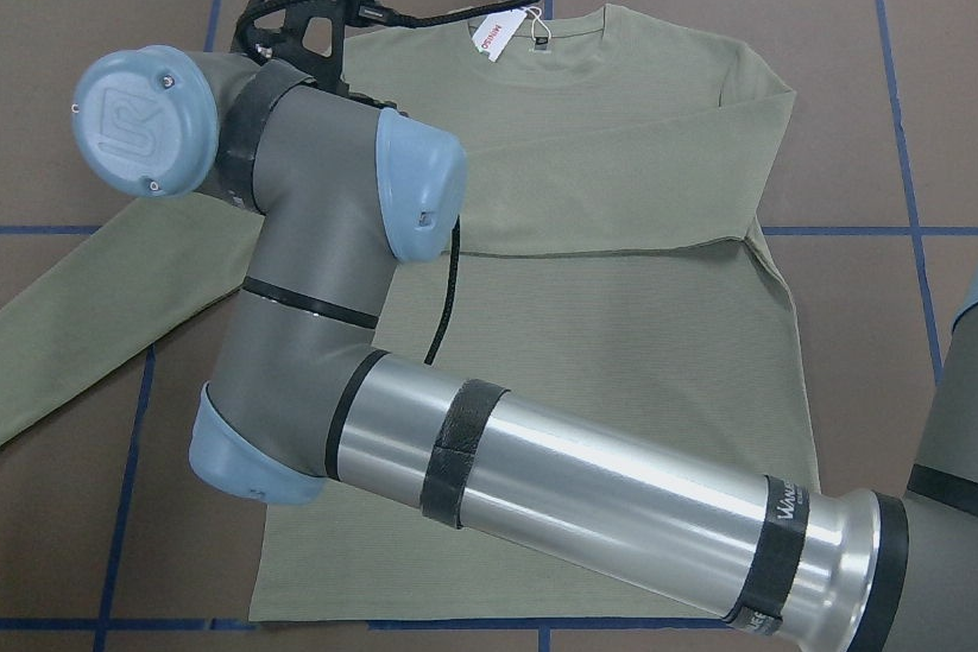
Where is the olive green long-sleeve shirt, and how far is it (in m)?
(614, 246), 0.888 m
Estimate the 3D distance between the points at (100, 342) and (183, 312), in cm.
8.8
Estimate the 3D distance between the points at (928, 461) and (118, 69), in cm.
44.9
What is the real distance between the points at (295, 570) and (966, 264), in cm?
75.1
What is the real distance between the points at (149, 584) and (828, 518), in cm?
64.0
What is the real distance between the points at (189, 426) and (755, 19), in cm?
78.4
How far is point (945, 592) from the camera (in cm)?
37.7
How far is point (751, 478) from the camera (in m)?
0.42
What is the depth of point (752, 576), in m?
0.40
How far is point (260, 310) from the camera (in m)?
0.43
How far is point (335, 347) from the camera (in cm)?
43.8
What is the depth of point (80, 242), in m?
0.89
